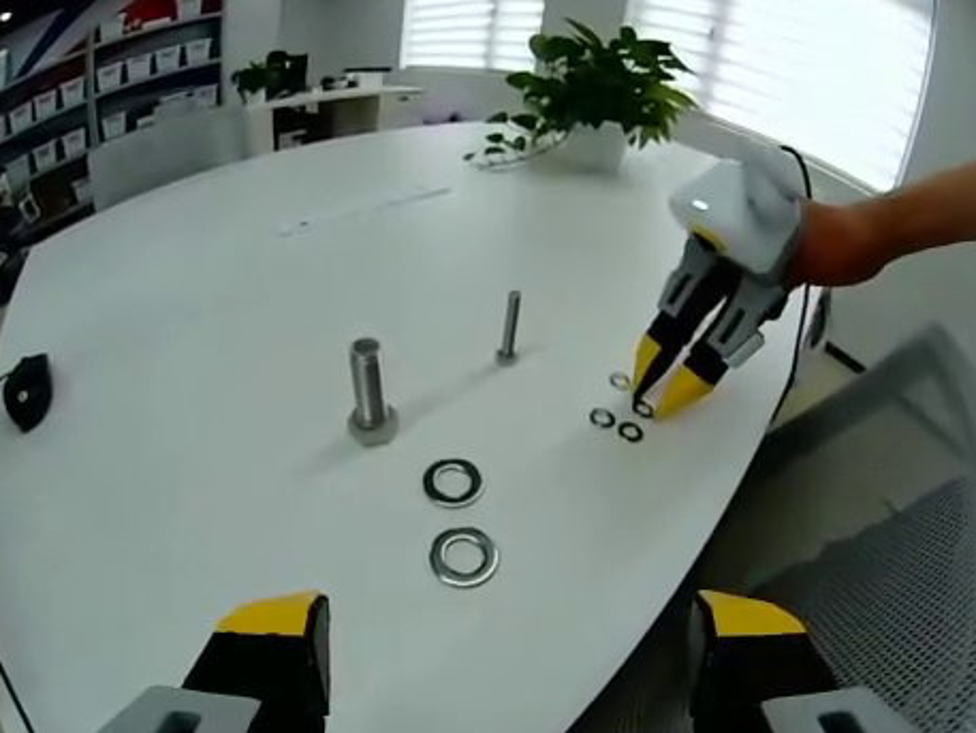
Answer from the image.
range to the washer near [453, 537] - 24.2 centimetres
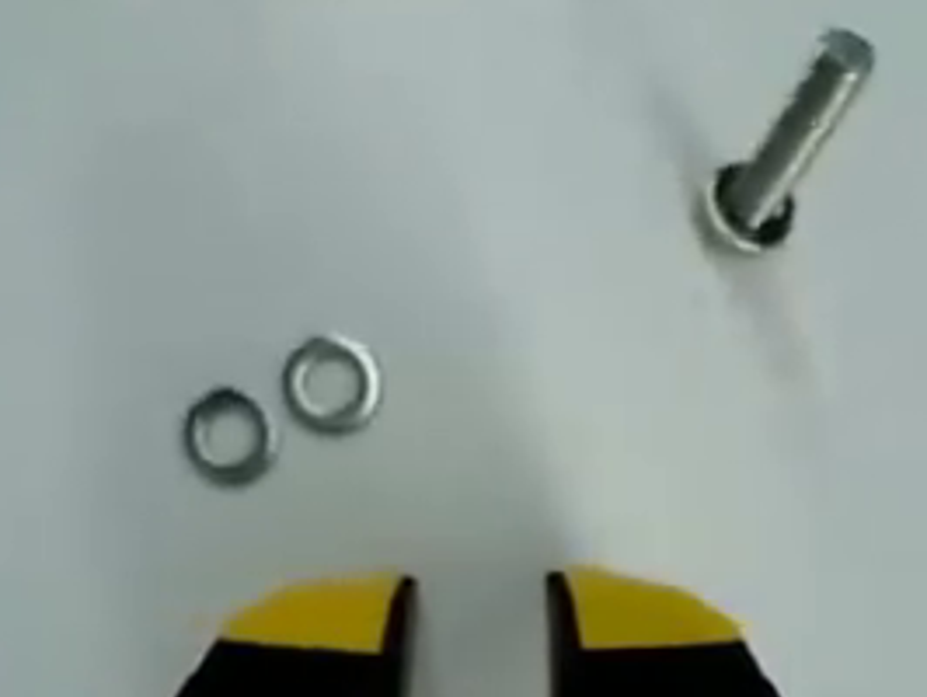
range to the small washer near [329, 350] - 14.2 centimetres
